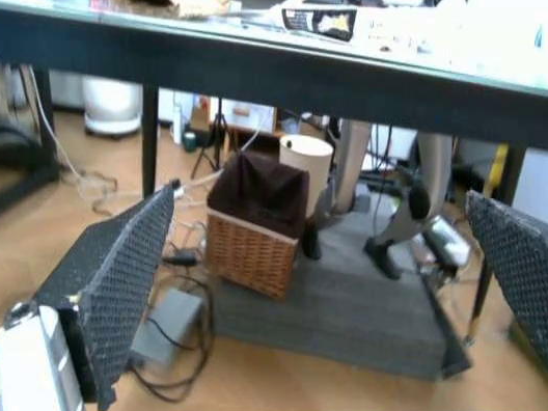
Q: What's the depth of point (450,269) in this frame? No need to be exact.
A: 137 cm
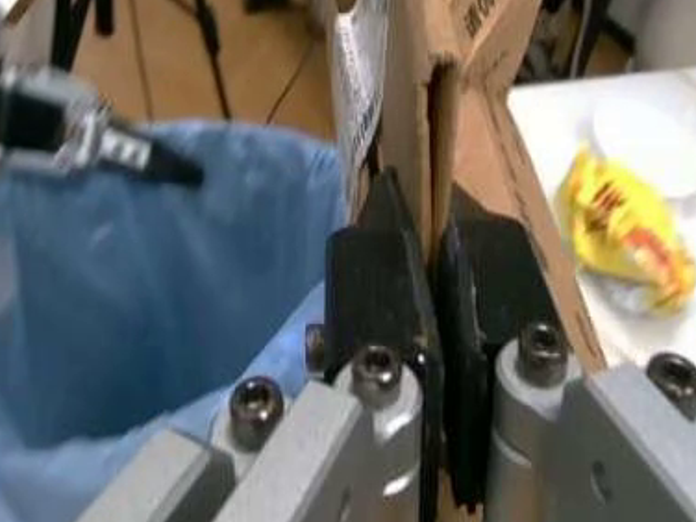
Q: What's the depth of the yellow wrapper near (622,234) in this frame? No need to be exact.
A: 39 cm
